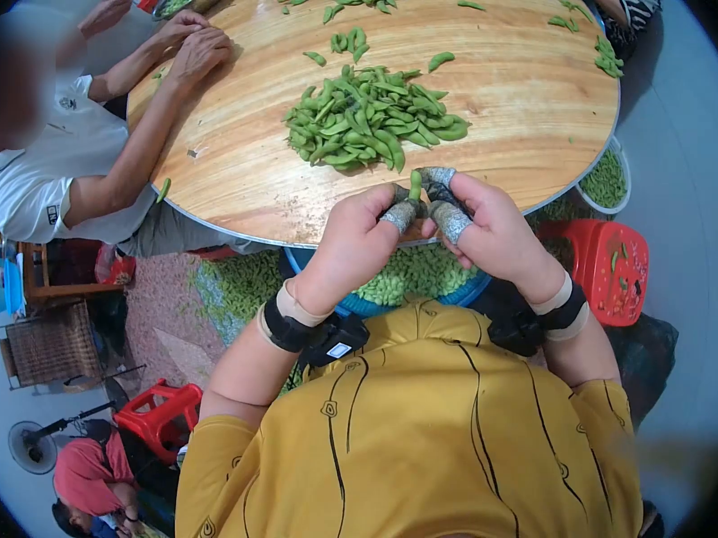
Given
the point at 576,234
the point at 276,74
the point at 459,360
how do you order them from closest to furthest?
the point at 459,360 < the point at 276,74 < the point at 576,234

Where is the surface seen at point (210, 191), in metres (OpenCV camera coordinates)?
(-0.218, -0.113, 0.354)

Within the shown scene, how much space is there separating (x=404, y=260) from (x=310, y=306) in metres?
0.32

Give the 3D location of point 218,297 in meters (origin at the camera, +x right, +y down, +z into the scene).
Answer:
(-0.681, 0.143, 1.219)

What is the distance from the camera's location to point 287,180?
1.105 ft

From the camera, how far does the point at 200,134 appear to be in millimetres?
354

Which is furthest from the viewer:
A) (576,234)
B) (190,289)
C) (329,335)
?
(190,289)

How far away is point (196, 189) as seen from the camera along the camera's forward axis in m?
0.36

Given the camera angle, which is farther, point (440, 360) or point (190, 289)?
point (190, 289)

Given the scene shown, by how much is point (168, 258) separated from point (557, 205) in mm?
1874

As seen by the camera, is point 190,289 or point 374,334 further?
point 190,289

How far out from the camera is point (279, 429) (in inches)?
7.34

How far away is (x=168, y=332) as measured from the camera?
4.110ft

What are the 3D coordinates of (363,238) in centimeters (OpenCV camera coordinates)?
(0.3, -2.4, 22.1)

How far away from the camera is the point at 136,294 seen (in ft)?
4.24

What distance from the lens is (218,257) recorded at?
3.848 ft

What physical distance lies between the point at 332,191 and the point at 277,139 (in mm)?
114

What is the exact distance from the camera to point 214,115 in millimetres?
350

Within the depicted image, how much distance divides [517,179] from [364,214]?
0.737 feet

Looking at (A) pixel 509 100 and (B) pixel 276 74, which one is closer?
(A) pixel 509 100

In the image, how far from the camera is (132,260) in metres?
1.25

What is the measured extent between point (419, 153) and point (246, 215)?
0.24m

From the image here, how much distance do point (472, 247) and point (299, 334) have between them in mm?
167
